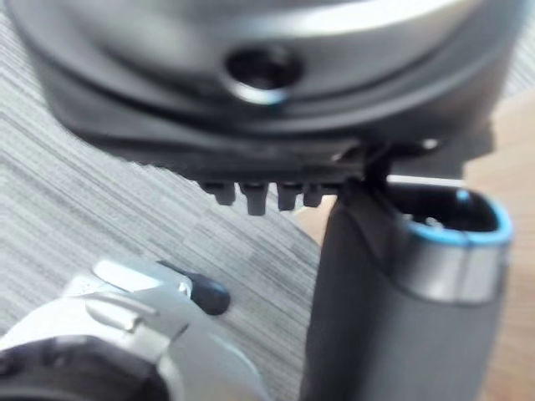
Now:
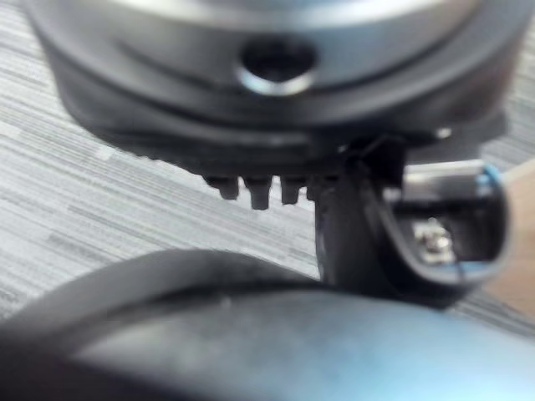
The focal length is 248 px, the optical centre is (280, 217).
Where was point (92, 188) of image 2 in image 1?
[22, 97]
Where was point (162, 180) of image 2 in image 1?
hidden
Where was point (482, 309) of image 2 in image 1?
hidden
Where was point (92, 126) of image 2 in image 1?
on the gripper
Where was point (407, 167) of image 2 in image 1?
on the gripper
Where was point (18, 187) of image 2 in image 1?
out of view
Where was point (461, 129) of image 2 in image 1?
on the gripper
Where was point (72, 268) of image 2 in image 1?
out of view
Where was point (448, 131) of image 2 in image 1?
on the gripper
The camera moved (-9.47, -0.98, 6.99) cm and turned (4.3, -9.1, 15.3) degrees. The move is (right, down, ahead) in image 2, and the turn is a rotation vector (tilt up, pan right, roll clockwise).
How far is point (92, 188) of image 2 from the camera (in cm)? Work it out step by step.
Match in image 1: (22, 97)
Lens distortion: too large to triangulate
Depth ≈ 53.8 cm
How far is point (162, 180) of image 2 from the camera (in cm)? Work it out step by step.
Match in image 1: hidden, so can't triangulate
Depth ≈ 56.6 cm
